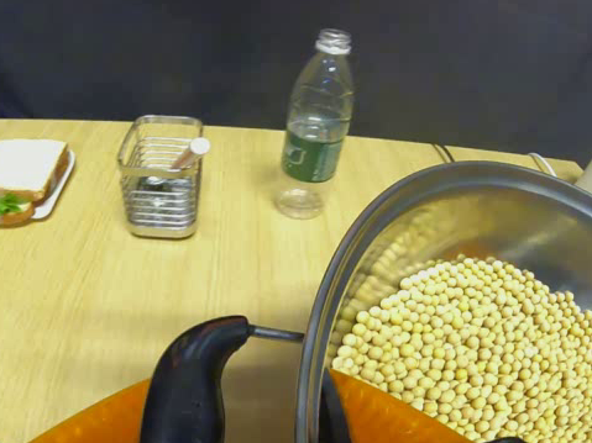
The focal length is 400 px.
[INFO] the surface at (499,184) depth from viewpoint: 19.9 cm
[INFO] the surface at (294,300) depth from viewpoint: 24.1 cm
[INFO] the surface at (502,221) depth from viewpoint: 22.0 cm
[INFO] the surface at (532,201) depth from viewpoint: 20.9 cm
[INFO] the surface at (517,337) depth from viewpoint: 20.5 cm
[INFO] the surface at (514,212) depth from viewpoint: 21.5 cm
